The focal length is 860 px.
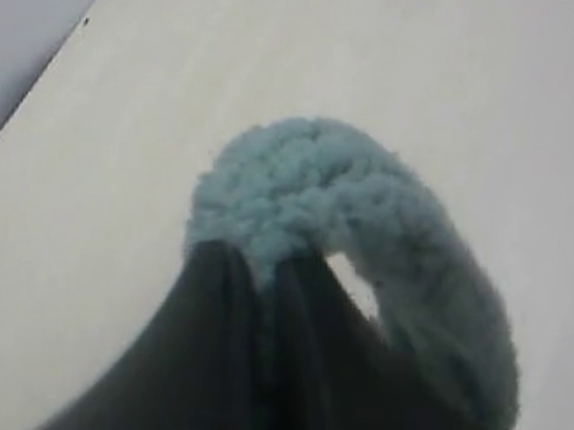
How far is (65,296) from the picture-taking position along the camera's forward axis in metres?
0.510

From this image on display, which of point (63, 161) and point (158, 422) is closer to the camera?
point (158, 422)

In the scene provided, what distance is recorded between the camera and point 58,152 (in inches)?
22.73

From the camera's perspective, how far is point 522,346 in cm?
42.3

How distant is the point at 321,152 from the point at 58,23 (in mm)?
551

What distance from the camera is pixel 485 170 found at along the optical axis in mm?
481

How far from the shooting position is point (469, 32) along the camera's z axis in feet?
1.778

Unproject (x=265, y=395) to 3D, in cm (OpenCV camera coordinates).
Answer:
(-0.3, 2.3, 11.2)

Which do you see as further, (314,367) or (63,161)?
(63,161)

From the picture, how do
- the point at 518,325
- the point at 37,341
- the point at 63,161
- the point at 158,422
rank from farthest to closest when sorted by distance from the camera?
the point at 63,161, the point at 37,341, the point at 518,325, the point at 158,422

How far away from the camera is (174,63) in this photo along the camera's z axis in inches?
23.52

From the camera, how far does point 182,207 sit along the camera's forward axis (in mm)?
523

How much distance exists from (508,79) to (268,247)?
0.430m

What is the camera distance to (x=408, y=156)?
0.500m

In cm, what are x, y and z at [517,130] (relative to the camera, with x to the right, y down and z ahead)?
(13.1, -4.8, 49.1)

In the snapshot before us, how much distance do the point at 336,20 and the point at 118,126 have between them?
166 millimetres

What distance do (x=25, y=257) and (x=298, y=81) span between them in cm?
20.4

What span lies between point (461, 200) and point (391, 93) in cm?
9.2

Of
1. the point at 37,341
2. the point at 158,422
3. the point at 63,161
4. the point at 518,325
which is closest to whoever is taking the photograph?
the point at 158,422

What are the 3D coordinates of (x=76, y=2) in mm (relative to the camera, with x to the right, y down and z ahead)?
(-163, -164, 651)

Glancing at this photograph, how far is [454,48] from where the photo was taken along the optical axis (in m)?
0.538

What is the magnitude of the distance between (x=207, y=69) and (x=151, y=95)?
4.3 cm

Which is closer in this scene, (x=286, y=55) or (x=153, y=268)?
(x=153, y=268)
